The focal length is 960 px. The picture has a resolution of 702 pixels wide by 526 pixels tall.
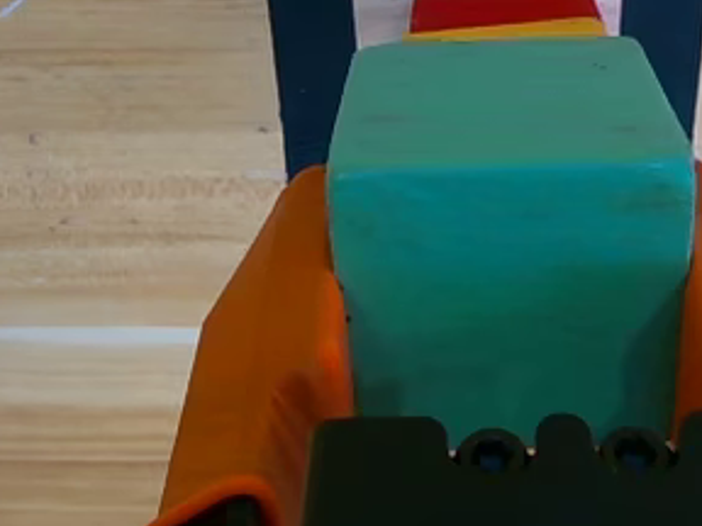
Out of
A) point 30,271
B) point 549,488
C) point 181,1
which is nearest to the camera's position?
point 549,488

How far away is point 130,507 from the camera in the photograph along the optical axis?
319 mm

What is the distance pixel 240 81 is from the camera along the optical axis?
233 mm

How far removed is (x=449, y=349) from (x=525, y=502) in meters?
0.04

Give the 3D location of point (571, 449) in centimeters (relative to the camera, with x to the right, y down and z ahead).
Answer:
(1.9, 1.5, 8.1)

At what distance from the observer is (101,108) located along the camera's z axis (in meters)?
0.24

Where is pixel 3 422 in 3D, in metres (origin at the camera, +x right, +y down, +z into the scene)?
(-0.103, 0.047, 0.303)

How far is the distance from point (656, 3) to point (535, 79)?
0.11 m

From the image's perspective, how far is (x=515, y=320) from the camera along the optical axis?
0.12m

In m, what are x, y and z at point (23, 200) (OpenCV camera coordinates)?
(-0.085, -0.017, 0.258)

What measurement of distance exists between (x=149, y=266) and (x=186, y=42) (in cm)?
6.7

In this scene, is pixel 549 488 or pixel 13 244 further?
pixel 13 244

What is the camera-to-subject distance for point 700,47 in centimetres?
21.5

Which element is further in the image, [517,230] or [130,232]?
[130,232]

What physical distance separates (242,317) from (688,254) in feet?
0.17

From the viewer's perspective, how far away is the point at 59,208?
0.26 meters

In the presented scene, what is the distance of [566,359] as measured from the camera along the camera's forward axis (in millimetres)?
119

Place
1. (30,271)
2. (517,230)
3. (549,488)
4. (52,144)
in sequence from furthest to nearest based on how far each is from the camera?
(30,271)
(52,144)
(517,230)
(549,488)

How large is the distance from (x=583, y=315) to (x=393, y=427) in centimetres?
4.1

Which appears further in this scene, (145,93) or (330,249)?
(145,93)

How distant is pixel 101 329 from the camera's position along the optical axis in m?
0.28

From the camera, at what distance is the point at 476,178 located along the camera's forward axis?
0.11m

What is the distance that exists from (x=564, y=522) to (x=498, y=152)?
4.7cm
